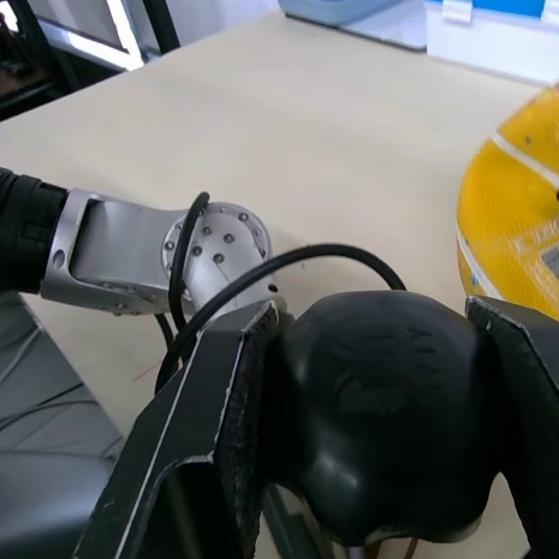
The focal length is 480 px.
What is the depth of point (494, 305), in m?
0.087
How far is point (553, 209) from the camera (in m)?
0.232
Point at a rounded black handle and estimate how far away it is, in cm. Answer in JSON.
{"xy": [381, 409], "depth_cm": 7.1}
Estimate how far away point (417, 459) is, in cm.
6.8
